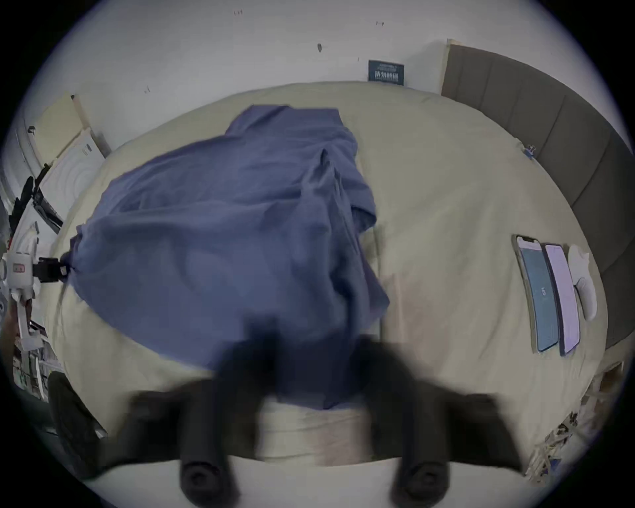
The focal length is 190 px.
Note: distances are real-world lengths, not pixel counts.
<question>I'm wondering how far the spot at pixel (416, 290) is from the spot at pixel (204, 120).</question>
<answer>0.685 m</answer>
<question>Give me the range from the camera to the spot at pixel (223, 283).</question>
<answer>0.209 m</answer>
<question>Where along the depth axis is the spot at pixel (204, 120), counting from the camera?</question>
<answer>0.420 m</answer>
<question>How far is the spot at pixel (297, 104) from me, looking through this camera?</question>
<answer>0.370 m</answer>
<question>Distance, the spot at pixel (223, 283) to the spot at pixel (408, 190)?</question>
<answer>0.241 m</answer>
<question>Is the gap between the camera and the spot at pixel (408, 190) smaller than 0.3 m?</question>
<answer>yes</answer>
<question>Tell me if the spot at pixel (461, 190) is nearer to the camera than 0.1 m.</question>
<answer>no</answer>
